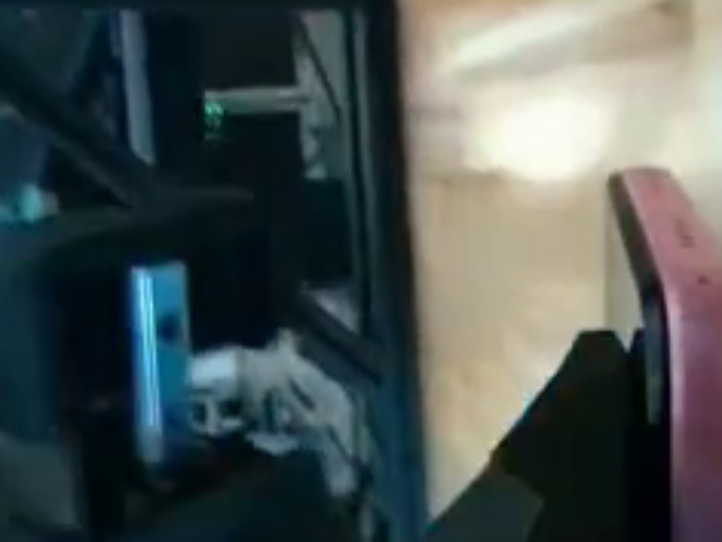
Between the spot at pixel column 720, row 421 and the spot at pixel column 396, row 10, the more distant from the lens is the spot at pixel column 396, row 10.
Measured from the camera, the farther of the spot at pixel column 524, row 160 and the spot at pixel column 35, row 310 is the spot at pixel column 524, row 160.
In this image, the spot at pixel column 484, row 267 is behind the spot at pixel column 595, row 84 by roughly 0.147 m.
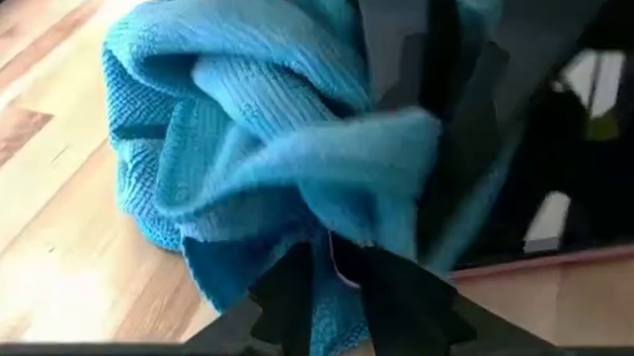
Between the spot at pixel column 481, row 311 and the spot at pixel column 340, row 192, the more distant from the lens is the spot at pixel column 340, row 192.
Measured from the camera, the farther of the spot at pixel column 374, row 5 and the spot at pixel column 160, row 102 is the spot at pixel column 160, row 102.
In this image, the spot at pixel column 231, row 279 is behind the spot at pixel column 420, row 23 by roughly 0.021 m.
